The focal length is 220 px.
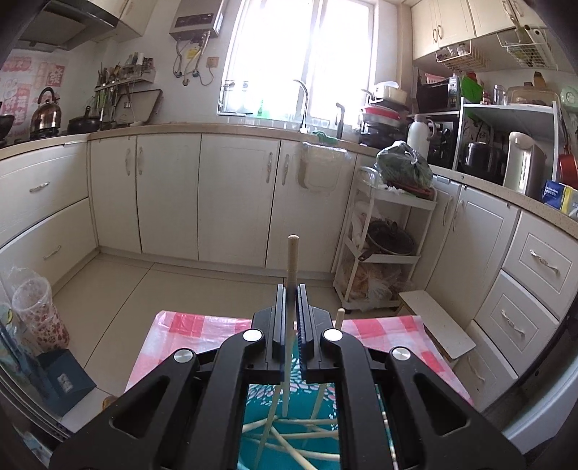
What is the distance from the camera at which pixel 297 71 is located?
1303mm

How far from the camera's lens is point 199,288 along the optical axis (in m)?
1.058

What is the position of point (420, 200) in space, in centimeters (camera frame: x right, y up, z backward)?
(56.6, 14.7, -81.9)

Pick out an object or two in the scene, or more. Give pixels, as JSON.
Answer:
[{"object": "chopstick", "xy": [292, 260]}]

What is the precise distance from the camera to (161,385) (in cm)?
4.7

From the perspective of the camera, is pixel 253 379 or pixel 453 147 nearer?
pixel 253 379

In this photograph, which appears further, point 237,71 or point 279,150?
point 237,71

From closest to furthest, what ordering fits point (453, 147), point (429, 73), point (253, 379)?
point (253, 379) < point (453, 147) < point (429, 73)

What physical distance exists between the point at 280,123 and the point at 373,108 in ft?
2.106

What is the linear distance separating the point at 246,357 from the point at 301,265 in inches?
45.59

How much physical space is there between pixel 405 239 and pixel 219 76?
156.7 centimetres

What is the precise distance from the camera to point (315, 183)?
0.926 m

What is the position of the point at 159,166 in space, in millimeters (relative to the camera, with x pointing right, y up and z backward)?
(-628, 335, -930)

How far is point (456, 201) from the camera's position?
743 millimetres

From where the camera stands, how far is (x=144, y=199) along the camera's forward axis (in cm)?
98.5

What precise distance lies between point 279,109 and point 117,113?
1.221 m

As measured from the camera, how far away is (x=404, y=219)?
109.0 centimetres

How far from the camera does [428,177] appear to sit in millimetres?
793
